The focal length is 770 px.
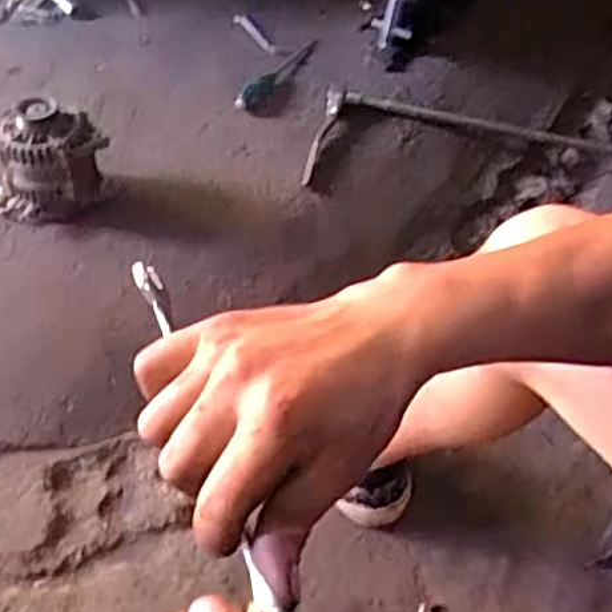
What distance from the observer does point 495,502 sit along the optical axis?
0.877 m

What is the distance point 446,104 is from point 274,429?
1093 millimetres

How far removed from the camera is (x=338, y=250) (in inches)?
44.81

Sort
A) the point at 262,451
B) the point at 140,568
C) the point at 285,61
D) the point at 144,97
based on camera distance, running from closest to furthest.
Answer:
the point at 262,451 < the point at 140,568 < the point at 144,97 < the point at 285,61

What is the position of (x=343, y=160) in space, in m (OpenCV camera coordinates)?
(0.054, -0.214, 1.137)

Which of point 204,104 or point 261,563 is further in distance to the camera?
point 204,104

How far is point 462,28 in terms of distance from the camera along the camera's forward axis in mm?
1322

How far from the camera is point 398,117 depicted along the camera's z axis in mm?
1188

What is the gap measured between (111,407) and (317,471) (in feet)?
2.272

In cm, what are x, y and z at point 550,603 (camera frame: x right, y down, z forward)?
(24.8, 30.4, 81.7)

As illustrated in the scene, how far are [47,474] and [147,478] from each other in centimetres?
11.8

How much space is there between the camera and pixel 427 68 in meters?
1.284

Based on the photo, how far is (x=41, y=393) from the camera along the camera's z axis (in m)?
0.935

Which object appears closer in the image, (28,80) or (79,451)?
(79,451)

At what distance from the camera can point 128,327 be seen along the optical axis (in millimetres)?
991

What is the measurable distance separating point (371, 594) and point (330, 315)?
1.824 ft

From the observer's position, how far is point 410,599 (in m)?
0.810

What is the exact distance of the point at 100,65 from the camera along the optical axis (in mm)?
1306

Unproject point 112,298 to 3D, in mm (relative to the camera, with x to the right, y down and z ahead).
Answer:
(-260, -10, 1010)

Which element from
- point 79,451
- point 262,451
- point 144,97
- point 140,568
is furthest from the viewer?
point 144,97

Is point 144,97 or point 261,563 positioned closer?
point 261,563

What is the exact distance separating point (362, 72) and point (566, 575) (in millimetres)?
783

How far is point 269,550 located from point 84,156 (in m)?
0.800
